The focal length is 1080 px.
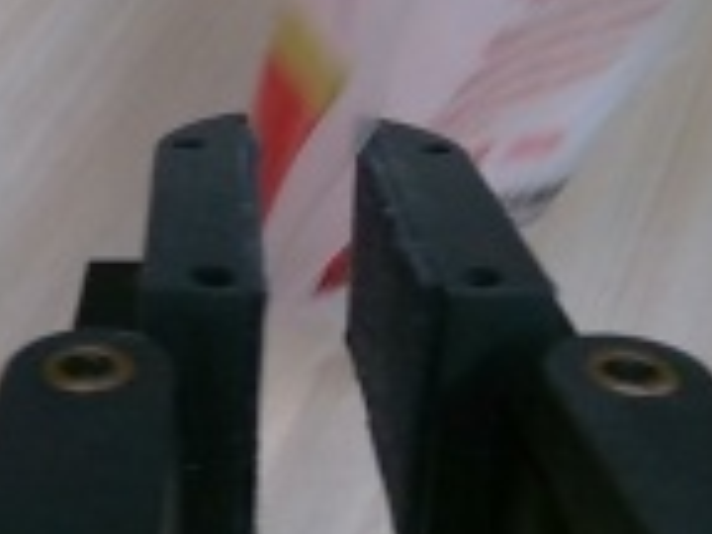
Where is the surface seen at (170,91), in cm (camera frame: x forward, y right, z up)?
(21.3, -3.8, 3.6)

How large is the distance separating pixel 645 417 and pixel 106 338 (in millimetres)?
38

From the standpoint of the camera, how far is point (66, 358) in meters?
0.077

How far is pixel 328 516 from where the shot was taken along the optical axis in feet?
0.610

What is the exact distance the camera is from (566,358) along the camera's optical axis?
8.0cm

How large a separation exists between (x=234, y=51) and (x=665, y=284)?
3.95 inches

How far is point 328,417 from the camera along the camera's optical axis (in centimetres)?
19.3

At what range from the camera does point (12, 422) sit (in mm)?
69

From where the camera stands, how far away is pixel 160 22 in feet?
0.721

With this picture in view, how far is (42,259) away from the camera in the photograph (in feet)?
0.623

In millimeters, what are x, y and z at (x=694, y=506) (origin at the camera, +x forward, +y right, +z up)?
(65, 19, -14)

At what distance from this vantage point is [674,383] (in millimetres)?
79

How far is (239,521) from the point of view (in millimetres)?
86

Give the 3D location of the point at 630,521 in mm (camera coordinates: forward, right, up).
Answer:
(64, 15, -14)
